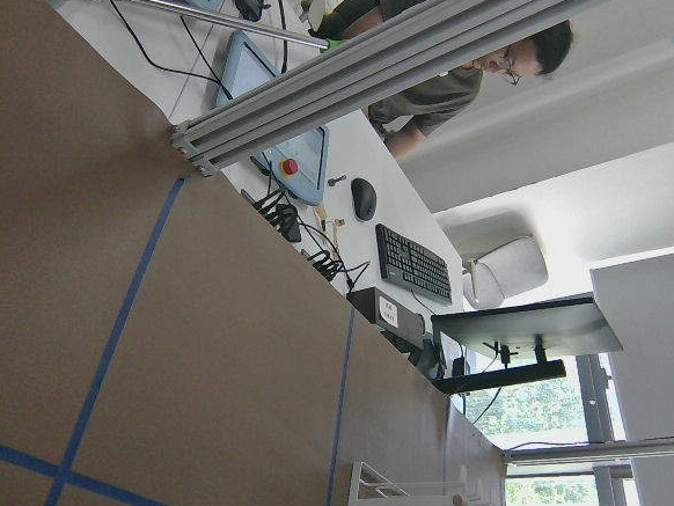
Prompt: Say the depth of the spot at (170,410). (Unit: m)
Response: Depth: 0.546 m.

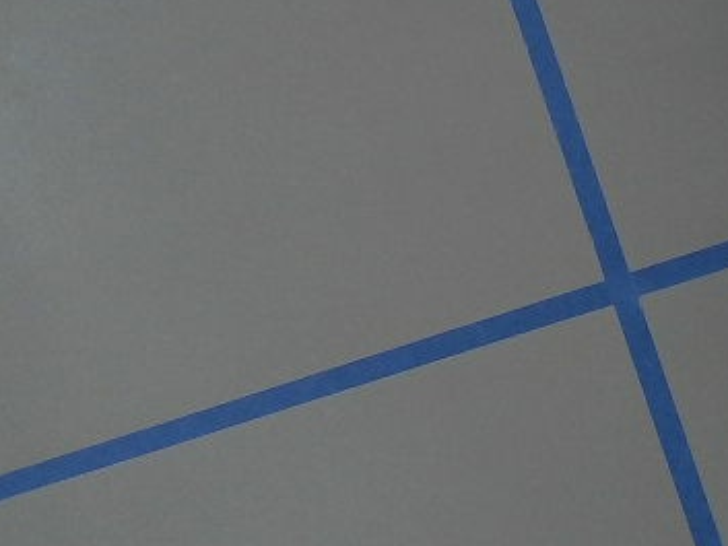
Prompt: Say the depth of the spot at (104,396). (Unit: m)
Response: Depth: 0.410 m.

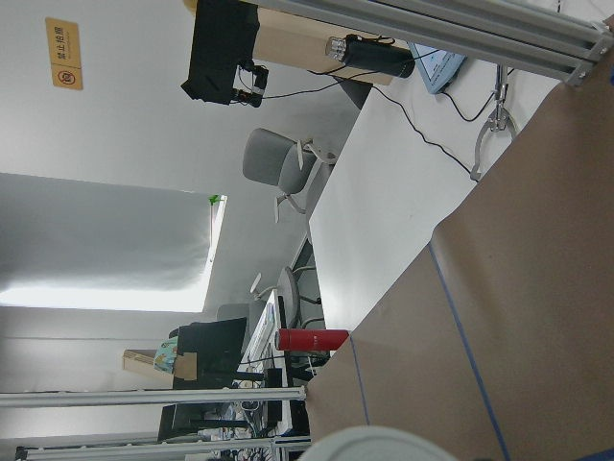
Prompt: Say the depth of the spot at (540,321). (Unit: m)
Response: Depth: 0.576 m.

